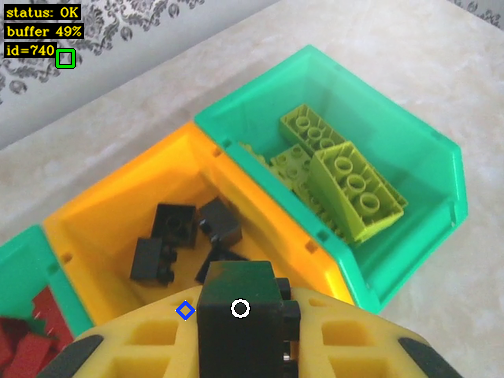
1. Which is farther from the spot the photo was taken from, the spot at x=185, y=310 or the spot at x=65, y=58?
The spot at x=65, y=58.
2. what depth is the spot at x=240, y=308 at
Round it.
About 7 centimeters.
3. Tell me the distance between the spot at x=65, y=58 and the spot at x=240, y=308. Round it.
About 34 centimeters.
